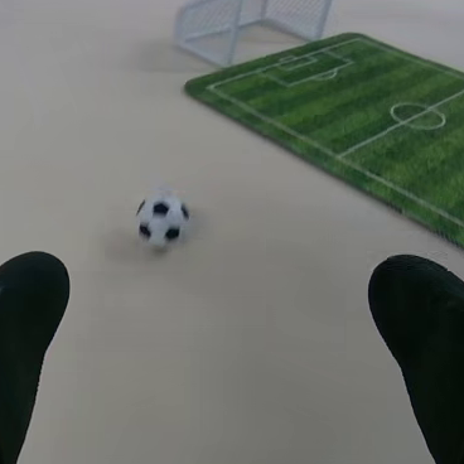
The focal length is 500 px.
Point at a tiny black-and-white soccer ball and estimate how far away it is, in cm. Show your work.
Pixel: (164, 216)
Edges: (143, 238), (181, 200)
Size in the image = sqrt((181 - 143)^2 + (238 - 200)^2) = 54 px
Physical size ≈ 2.1 cm
Distance = focal length * physical size / size in the image = 500 * 2.1 / 54 = 19.4 cm
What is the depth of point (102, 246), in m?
0.20
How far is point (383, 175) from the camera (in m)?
0.25
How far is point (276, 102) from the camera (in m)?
0.31
